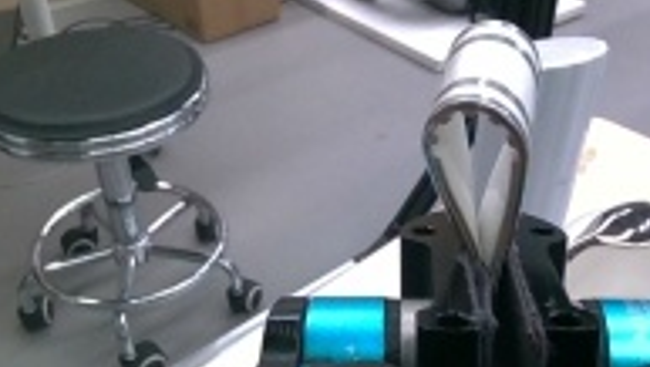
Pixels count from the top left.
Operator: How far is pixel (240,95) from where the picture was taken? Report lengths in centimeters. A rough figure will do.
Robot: Pixel (240,95) sits about 192 cm away.
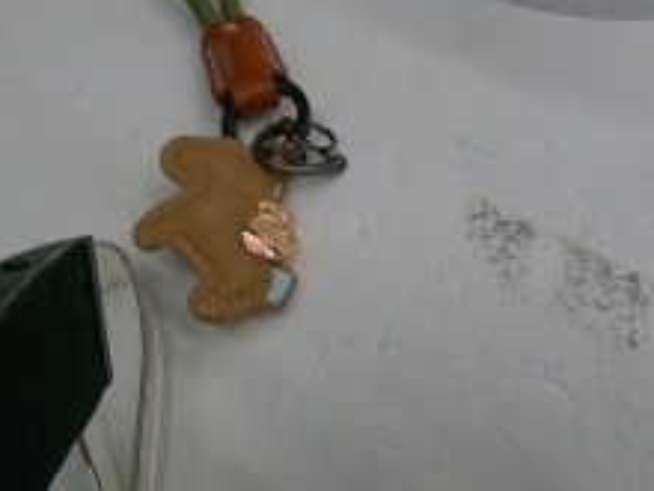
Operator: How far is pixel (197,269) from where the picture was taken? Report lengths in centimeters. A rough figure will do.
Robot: Pixel (197,269) sits about 16 cm away.
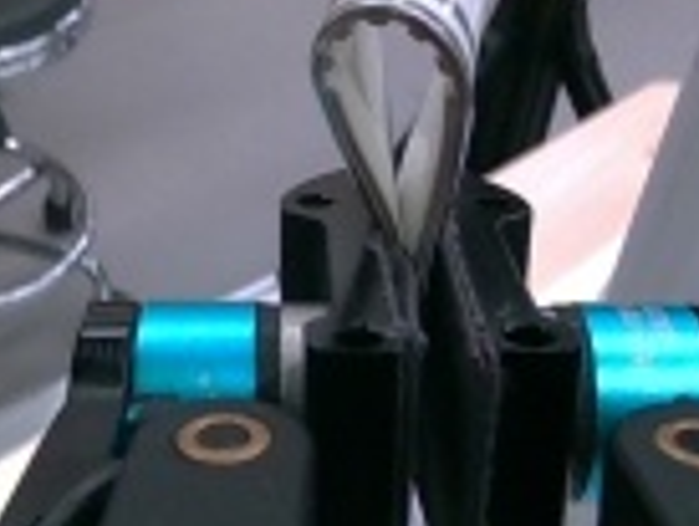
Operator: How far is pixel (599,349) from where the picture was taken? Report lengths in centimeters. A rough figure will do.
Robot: Pixel (599,349) sits about 9 cm away.
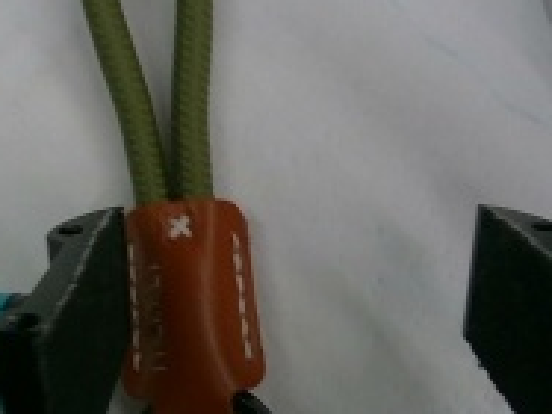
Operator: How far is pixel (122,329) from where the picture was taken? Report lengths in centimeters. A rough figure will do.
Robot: Pixel (122,329) sits about 10 cm away.
